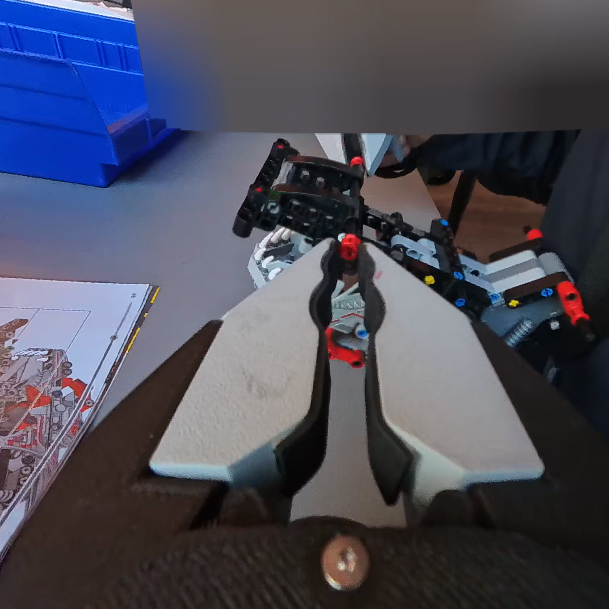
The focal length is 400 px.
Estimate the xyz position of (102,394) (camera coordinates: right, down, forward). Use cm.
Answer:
(-9.6, 4.3, 21.1)

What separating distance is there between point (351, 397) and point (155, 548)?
0.170 m

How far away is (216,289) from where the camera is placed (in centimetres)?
27.8

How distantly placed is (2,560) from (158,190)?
0.297 metres

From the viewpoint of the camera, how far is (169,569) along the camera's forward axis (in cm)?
5.3

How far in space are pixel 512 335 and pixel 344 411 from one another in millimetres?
94

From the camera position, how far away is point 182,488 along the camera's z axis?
0.217 ft

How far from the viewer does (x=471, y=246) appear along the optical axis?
5.554 ft

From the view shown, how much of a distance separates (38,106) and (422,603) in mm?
391

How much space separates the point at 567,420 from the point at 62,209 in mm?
369

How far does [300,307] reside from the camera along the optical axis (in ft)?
0.330

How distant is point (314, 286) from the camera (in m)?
0.108

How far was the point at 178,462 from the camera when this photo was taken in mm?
69

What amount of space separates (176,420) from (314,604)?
0.129ft

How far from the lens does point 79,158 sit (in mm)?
347

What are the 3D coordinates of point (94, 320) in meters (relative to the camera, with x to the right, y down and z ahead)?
(-0.118, 0.008, 0.247)

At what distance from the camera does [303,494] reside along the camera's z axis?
179 mm

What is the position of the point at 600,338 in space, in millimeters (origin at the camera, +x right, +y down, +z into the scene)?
(163, 18, 202)
